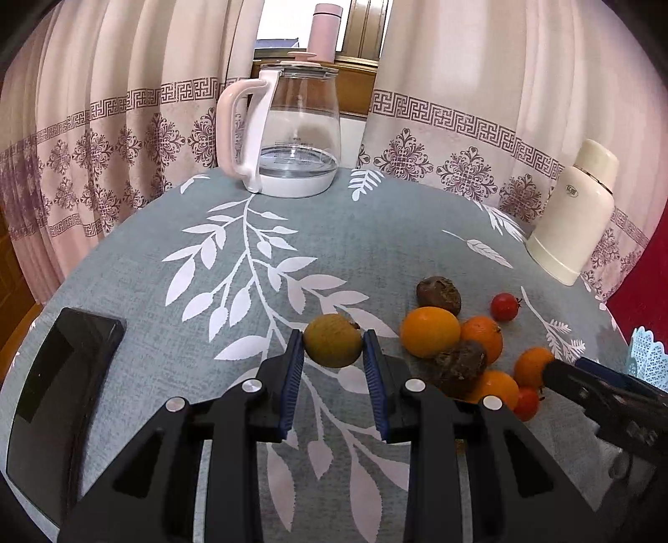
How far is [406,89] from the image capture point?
0.382 m

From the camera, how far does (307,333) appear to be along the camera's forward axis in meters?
0.118

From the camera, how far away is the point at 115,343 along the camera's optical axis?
12.6cm

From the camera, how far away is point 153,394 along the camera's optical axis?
114mm

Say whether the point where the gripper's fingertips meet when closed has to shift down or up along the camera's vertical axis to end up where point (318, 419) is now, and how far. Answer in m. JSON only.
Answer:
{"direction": "down", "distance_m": 0.047}

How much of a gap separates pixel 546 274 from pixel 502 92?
1.244 feet

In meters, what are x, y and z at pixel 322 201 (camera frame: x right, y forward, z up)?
(-0.012, 0.337, 0.097)

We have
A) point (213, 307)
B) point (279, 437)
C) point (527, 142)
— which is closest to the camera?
point (279, 437)

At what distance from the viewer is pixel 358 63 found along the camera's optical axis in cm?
46.2

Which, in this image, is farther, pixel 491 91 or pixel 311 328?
pixel 491 91

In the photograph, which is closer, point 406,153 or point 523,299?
point 523,299

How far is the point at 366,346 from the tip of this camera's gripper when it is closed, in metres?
0.027

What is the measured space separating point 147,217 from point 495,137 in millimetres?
624

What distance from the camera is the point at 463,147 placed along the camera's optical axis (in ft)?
1.477

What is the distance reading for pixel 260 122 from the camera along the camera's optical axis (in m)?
0.273

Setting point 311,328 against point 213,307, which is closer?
point 311,328

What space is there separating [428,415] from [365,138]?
1.619 feet

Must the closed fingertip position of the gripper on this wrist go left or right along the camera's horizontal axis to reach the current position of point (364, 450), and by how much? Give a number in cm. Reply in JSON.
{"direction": "right", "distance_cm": 1.8}

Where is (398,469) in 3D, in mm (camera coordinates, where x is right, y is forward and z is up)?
(37, 109, -108)

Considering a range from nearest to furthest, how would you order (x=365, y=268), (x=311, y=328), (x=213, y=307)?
(x=311, y=328) < (x=213, y=307) < (x=365, y=268)

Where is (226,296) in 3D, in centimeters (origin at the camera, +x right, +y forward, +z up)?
(-8.1, 18.5, -1.7)

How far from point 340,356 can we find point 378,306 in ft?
0.320

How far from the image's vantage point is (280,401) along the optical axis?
0.246 ft

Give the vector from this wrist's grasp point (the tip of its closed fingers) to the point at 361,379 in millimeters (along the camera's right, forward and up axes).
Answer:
(19, 22, -32)

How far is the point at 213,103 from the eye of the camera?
405mm

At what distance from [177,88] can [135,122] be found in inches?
5.28

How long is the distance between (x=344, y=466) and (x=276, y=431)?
74 millimetres
